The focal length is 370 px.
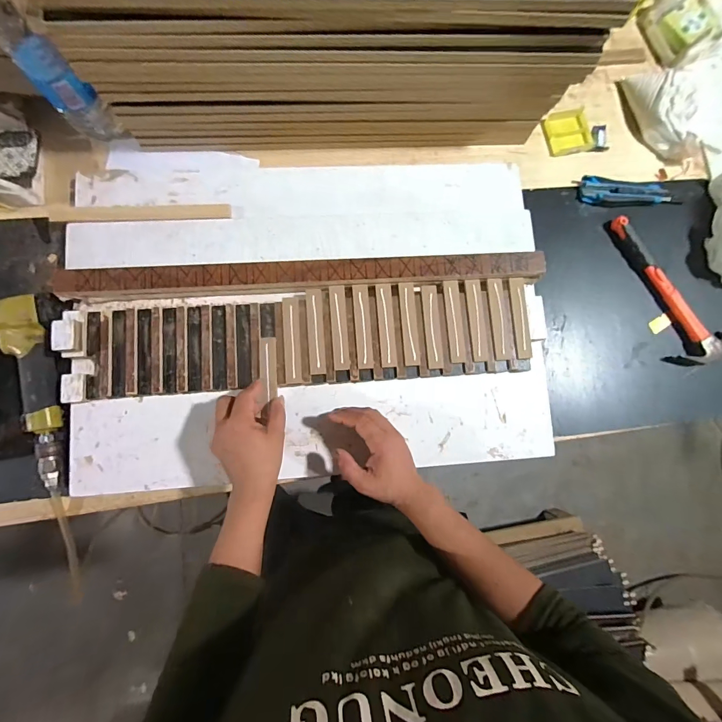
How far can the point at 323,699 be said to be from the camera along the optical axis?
0.714ft

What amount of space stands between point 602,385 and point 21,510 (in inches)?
31.50

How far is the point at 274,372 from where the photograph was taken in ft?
1.561

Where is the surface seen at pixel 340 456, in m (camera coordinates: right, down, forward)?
(-0.024, 0.113, 0.438)

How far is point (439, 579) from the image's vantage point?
36.5 centimetres

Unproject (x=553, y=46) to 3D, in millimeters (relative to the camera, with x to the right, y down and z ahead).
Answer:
(225, -367, 433)

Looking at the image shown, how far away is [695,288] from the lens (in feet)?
1.846

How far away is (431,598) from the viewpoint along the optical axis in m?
0.326

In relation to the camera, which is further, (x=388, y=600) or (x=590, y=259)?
(x=590, y=259)

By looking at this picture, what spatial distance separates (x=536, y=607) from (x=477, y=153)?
1.963 feet

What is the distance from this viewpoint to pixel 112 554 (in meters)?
1.234

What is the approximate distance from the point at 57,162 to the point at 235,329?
1.173ft

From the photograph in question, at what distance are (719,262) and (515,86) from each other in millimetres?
400

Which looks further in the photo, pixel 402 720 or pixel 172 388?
pixel 172 388

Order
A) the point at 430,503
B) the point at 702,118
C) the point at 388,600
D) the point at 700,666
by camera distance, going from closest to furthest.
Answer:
the point at 388,600 < the point at 430,503 < the point at 702,118 < the point at 700,666

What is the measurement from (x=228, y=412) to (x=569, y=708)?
364 mm

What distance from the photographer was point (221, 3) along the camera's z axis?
15.99 inches

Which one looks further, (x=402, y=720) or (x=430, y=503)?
(x=430, y=503)

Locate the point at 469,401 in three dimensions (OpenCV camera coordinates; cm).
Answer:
(14.8, 5.6, 50.8)

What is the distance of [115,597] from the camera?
118.2 cm

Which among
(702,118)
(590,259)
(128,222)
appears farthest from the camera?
(702,118)

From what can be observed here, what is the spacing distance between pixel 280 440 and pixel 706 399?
0.623 metres

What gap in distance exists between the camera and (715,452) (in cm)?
138.9
